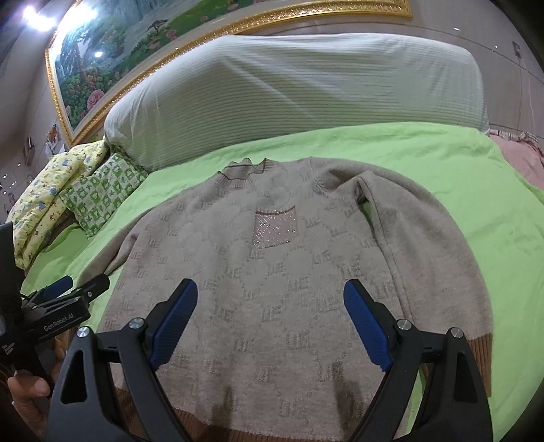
Okay, point column 131, row 134 versus point column 353, row 170: which one's closer to the camera? Use a full sentence. Of point column 131, row 134 and point column 353, row 170, the lower depth value goes to point column 353, row 170.
ok so point column 185, row 147 and the sparkly chest pocket at column 274, row 228, which one is further away from the camera in this shot
Use a full sentence. Out of point column 185, row 147 and the sparkly chest pocket at column 274, row 228, the one further from the camera is point column 185, row 147.
Which is nearest the camera out of point column 114, row 126 and point column 349, row 256? Use a full sentence. Of point column 114, row 126 and point column 349, row 256, the shallower in depth is point column 349, row 256.
distance from camera to point column 347, row 145? Use a full sentence. From where the picture was taken, point column 347, row 145 is about 47.3 centimeters away.
I want to know how far point column 282, row 322 is from the camera. Use a full sentence. Point column 282, row 322 appears at a camera distance of 20.7 centimeters.
Find the distance between point column 185, row 147 and point column 349, row 256. Use a full sentence. The vector from point column 185, row 147 to point column 349, row 256 has a length of 61.8 centimeters.
